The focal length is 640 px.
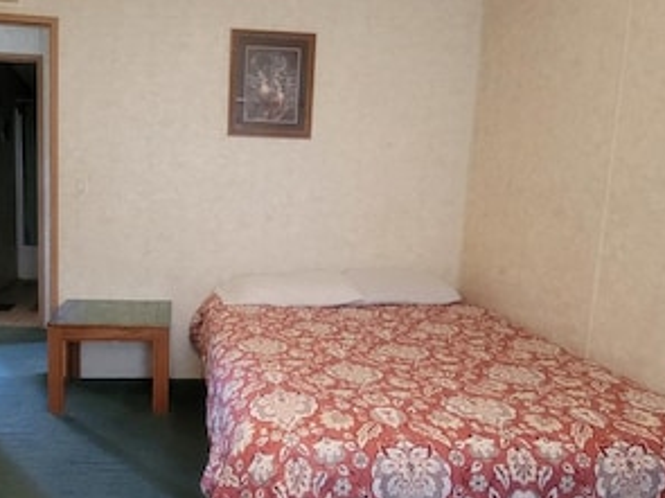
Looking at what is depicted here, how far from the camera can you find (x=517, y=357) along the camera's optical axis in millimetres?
2808

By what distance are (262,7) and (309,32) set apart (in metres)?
0.29

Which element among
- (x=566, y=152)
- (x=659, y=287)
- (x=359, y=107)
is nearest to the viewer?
(x=659, y=287)

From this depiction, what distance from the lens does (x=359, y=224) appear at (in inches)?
150

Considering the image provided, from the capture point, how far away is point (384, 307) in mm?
3483

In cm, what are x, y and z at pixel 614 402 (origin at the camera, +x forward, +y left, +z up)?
(234, -93, -52)

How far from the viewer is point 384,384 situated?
2.31 m

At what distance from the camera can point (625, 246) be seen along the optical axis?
279 centimetres

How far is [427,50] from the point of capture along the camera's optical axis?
12.5 feet

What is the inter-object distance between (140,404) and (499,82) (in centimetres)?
260

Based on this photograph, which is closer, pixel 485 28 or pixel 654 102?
pixel 654 102

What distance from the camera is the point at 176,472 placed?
2.64 m

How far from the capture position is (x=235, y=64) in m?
3.52

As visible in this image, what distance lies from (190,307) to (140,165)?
86cm

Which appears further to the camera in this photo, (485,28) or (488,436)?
(485,28)

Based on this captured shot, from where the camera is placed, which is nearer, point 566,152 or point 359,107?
point 566,152

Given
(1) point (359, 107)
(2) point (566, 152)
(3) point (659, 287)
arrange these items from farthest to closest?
(1) point (359, 107) > (2) point (566, 152) > (3) point (659, 287)

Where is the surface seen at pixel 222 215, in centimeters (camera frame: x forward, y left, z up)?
(361, 64, 19)

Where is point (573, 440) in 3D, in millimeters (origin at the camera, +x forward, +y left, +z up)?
(2005, -686, -562)

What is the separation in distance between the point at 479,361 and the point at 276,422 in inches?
42.5

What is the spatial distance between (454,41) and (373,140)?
2.38ft

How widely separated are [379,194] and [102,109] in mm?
1646

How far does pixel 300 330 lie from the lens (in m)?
2.93
